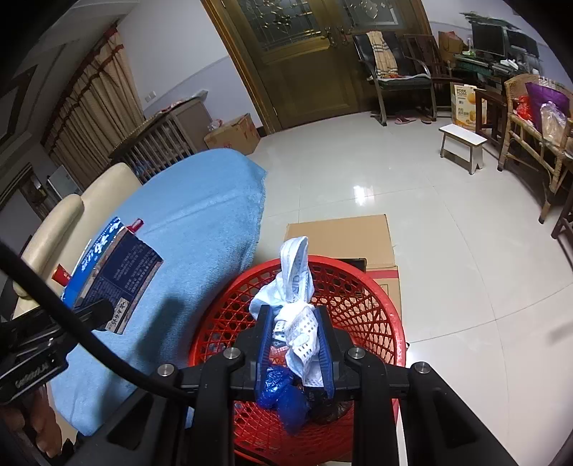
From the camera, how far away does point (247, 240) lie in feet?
0.93

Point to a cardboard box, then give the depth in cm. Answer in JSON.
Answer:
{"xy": [340, 236], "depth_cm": 43.4}

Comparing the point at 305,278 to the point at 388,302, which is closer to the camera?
the point at 305,278

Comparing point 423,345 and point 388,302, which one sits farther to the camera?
point 423,345

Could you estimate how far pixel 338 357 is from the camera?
0.08 metres

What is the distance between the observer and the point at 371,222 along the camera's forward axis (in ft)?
1.41

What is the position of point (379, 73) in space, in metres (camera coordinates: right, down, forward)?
(0.839, -1.653, 1.406)

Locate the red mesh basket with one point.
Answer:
(369, 312)

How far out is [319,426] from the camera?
0.693 ft

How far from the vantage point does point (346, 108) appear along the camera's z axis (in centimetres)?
205.0

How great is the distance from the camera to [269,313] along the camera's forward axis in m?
0.11

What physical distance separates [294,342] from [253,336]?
0.072 feet

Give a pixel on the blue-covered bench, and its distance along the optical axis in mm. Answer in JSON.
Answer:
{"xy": [201, 222], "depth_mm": 320}

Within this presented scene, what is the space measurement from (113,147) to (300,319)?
12.353ft

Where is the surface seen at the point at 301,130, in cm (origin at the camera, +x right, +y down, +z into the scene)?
(13.6, -131.0, 212.5)

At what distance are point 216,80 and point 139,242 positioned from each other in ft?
8.53

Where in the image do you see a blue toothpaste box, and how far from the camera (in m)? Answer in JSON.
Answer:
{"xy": [118, 272], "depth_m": 0.130}

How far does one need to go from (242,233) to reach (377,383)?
0.25 meters

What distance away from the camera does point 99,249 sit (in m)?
0.12

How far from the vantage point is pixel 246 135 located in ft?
6.68

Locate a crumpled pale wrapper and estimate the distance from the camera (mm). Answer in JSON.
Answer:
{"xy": [297, 286], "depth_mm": 126}

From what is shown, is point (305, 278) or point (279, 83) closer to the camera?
point (305, 278)
